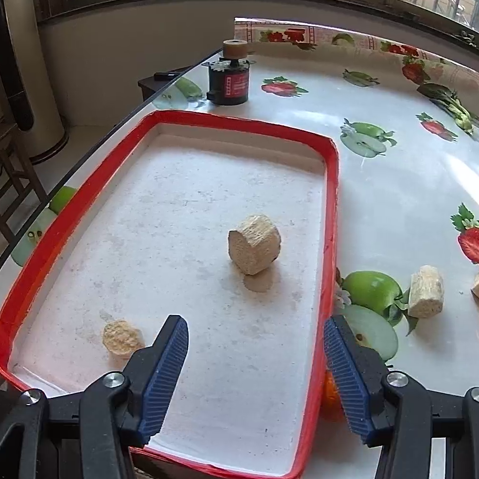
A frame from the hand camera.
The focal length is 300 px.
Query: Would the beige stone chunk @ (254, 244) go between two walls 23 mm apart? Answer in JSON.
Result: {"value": false}
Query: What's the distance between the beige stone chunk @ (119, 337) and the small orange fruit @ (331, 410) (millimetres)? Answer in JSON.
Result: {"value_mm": 126}
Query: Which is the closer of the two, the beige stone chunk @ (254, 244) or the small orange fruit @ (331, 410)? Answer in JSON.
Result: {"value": "small orange fruit"}
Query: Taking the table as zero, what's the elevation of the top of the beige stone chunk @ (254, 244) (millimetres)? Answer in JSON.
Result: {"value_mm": 36}
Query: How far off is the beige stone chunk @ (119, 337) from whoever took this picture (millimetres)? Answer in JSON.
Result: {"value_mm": 158}
